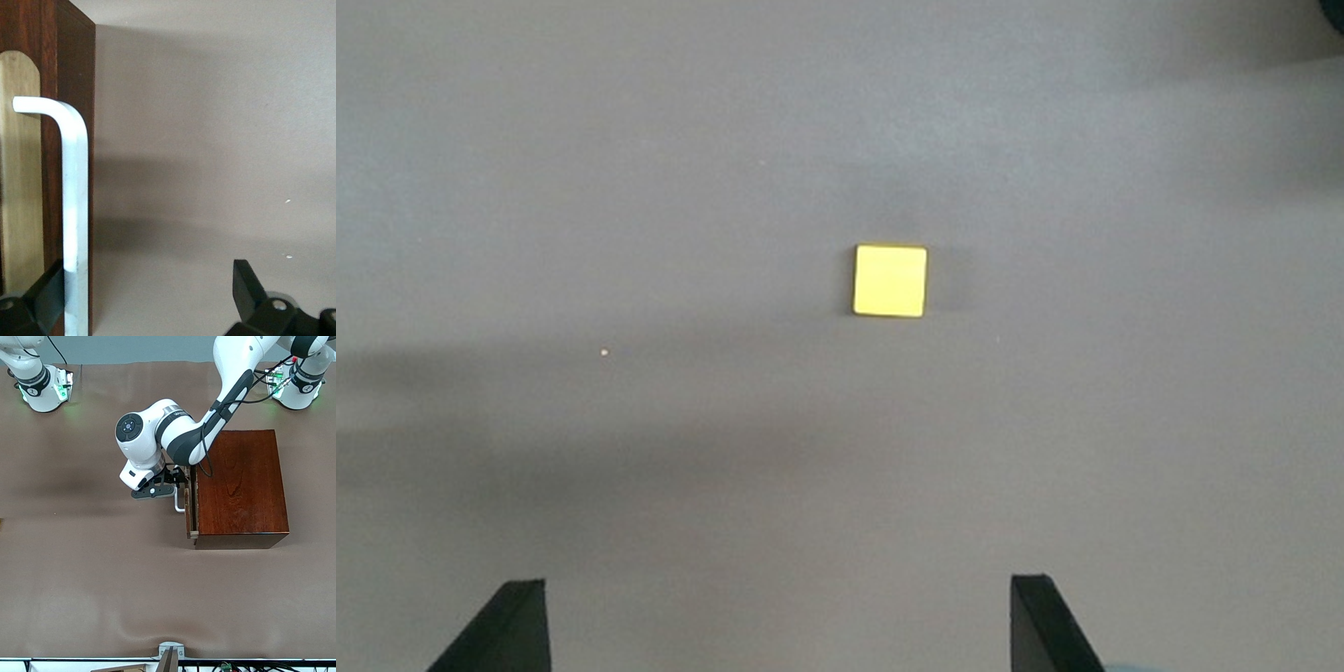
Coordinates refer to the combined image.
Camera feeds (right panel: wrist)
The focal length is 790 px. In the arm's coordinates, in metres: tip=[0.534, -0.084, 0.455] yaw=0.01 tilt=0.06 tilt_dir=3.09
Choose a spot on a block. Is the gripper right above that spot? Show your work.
Block: pixel (890, 281)
Spot straight below the gripper: (846, 315)
Error right in the image ≈ 0.034 m
Error up in the image ≈ 0.031 m
Image right, in the arm's axes = (cos(yaw), sin(yaw)) = (cos(0.01), sin(0.01)) = (1.000, 0.010)
Image up, in the arm's axes = (-sin(yaw), cos(yaw)) = (-0.010, 1.000)
Move = error right * image right + error up * image up = 0.034 * (1.000, 0.010) + 0.031 * (-0.010, 1.000) = (0.034, 0.031) m
Goal = tip + move = (0.534, -0.084) + (0.034, 0.031) = (0.568, -0.053) m
Distance to move = sqrt(0.034^2 + 0.031^2) = 0.046 m
Lined up (within 0.02 m)? 0.046 >= 0.02, so no
